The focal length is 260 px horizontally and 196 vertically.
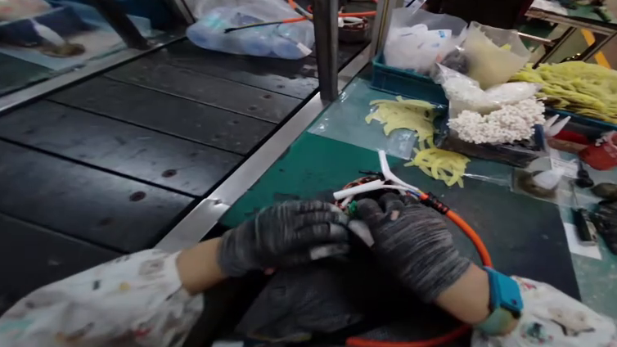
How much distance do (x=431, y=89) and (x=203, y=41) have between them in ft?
1.851

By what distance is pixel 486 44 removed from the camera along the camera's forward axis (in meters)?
0.369

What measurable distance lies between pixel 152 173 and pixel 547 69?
2.541 feet

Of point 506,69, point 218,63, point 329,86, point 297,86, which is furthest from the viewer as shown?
point 218,63

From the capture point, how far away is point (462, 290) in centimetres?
22.8

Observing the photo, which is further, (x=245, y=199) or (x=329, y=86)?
(x=329, y=86)

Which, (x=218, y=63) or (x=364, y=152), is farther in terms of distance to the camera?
(x=218, y=63)

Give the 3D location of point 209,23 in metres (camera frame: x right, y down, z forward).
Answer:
(-0.236, -0.476, 0.632)

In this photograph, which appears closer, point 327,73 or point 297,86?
point 327,73

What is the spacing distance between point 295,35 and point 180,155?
0.420 m

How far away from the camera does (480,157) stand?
1.410 feet

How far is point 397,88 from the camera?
53.0 centimetres

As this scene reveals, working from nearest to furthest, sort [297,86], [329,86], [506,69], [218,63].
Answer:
[506,69]
[329,86]
[297,86]
[218,63]

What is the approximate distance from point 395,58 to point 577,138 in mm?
456

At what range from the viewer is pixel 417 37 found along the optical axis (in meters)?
0.410

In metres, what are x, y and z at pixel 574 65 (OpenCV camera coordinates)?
(0.541, -0.287, 0.362)

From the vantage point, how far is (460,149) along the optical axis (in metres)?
0.431

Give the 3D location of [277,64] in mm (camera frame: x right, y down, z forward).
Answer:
(-81, -357, 637)

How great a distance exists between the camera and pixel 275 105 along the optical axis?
1.807 ft

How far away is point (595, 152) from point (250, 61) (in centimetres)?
83.3

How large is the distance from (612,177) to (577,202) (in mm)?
148

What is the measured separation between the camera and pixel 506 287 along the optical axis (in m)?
0.222

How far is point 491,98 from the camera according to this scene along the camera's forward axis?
0.321 m
